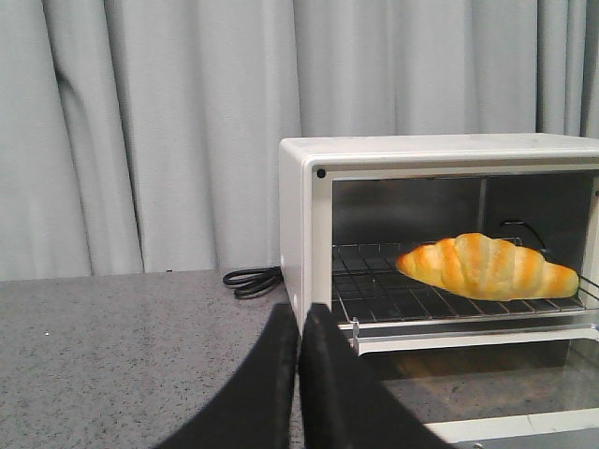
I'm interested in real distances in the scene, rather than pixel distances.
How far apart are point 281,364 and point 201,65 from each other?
0.643m

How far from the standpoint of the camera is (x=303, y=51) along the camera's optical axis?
0.691m

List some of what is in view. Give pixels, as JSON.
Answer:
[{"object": "black cord", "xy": [251, 279]}]

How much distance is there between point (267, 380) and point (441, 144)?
426mm

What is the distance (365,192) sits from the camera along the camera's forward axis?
65.0cm

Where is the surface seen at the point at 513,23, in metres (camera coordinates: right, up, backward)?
(0.328, 0.280, -0.716)

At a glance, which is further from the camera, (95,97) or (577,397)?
(95,97)

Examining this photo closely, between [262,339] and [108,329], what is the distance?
492 millimetres

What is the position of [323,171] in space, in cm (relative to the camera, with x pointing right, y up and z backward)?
(2.0, 2.9, -39.1)

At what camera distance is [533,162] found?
412 millimetres

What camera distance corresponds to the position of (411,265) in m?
0.437

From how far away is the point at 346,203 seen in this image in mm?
650

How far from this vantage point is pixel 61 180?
2.146 feet

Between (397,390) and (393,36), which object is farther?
(393,36)

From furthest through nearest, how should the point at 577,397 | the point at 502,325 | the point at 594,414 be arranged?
the point at 502,325 → the point at 577,397 → the point at 594,414

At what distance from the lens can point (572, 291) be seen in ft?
1.342

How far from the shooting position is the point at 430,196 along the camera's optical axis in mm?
657

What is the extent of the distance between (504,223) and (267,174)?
335mm
